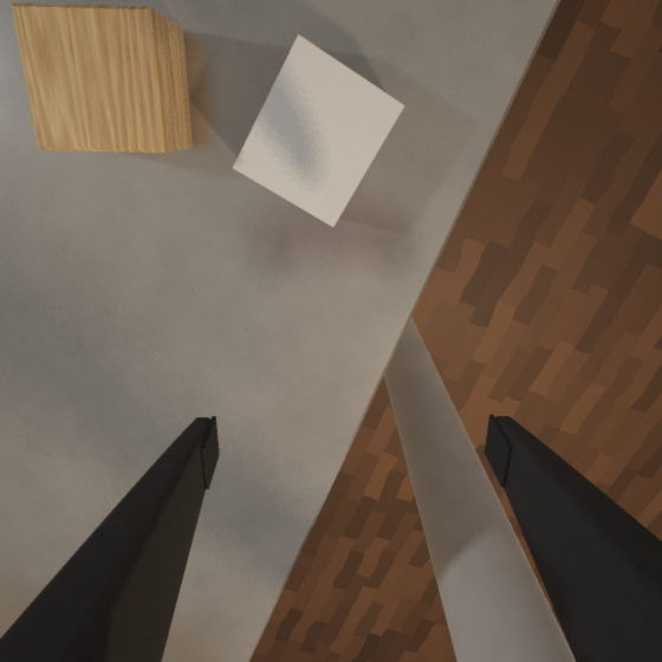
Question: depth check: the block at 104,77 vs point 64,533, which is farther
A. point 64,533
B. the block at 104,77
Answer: A. point 64,533

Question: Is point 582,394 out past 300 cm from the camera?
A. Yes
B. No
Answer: B. No

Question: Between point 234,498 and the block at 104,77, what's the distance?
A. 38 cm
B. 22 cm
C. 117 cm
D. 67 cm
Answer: B. 22 cm

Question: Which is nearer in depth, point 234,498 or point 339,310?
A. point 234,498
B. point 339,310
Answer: B. point 339,310

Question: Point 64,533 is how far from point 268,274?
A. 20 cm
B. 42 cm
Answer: A. 20 cm

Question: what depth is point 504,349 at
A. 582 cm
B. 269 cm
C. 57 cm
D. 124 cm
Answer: D. 124 cm

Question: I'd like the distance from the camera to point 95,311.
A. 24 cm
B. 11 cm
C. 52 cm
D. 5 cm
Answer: A. 24 cm

